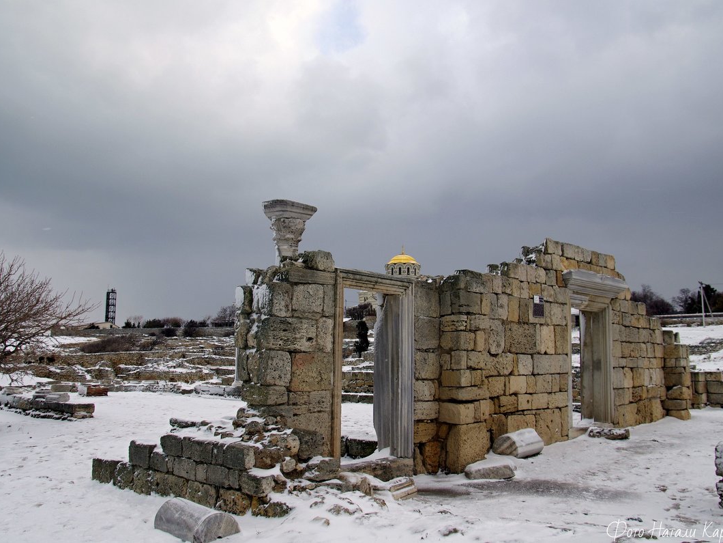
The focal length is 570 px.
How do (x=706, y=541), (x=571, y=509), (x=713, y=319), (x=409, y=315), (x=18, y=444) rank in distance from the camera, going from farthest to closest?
1. (x=713, y=319)
2. (x=18, y=444)
3. (x=409, y=315)
4. (x=571, y=509)
5. (x=706, y=541)

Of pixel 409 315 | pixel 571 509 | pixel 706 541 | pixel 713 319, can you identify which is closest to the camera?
pixel 706 541

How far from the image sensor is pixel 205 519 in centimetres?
494

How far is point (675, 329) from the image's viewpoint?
1352 inches

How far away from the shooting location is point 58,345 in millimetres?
25000

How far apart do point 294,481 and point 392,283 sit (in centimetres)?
305

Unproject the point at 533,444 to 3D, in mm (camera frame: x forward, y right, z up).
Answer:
(8757, 2624, -2630)

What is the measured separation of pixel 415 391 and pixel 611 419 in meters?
5.26

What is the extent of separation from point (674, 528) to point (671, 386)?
9712 mm

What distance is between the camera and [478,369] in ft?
27.7

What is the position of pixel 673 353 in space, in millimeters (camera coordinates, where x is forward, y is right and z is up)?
(13614, 7379, -1937)

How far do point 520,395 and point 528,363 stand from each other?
0.56m

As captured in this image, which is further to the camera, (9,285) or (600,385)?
(9,285)

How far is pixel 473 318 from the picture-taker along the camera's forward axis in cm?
840

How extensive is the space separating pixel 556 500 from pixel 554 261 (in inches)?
196

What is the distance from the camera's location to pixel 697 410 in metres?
14.4

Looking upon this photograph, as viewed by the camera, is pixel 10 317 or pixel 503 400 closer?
pixel 503 400

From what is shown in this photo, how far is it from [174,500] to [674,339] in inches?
497

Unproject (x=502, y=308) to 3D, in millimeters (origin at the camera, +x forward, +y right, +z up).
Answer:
(9068, 2222, -583)

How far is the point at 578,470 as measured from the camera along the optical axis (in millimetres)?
8017

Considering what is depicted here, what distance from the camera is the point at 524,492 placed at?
684cm

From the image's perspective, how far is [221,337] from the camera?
1721 inches

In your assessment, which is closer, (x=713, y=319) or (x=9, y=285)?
(x=9, y=285)
